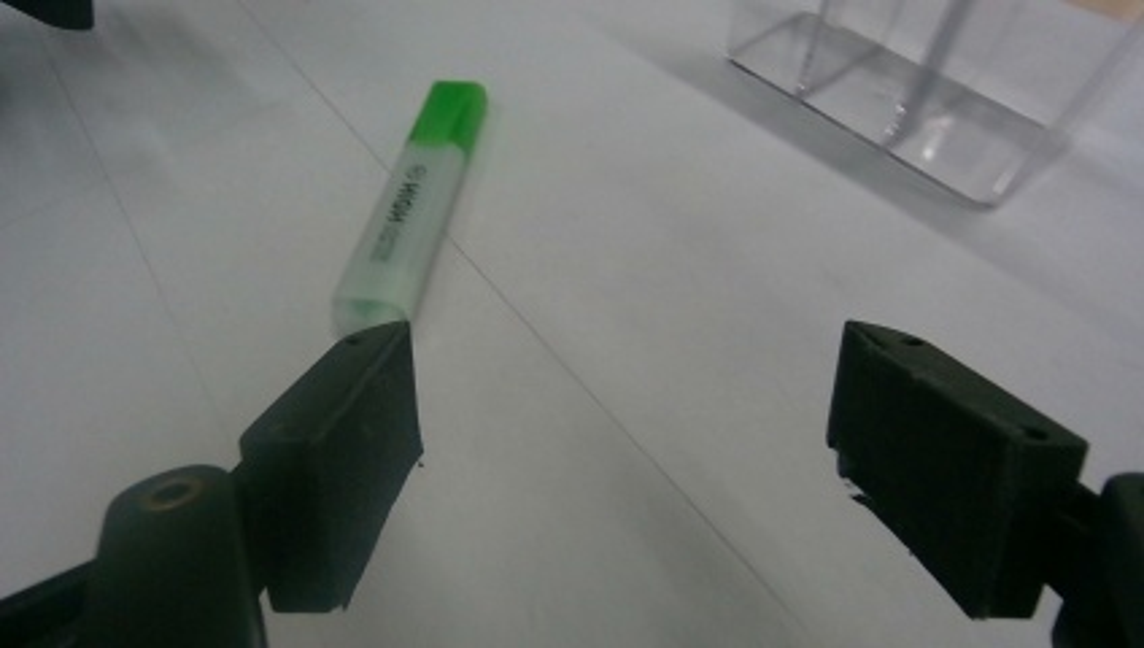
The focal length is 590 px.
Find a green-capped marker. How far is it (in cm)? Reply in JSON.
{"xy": [387, 271], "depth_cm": 18.5}
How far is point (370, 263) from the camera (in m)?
0.19
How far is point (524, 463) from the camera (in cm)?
16.5
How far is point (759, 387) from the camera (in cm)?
17.4
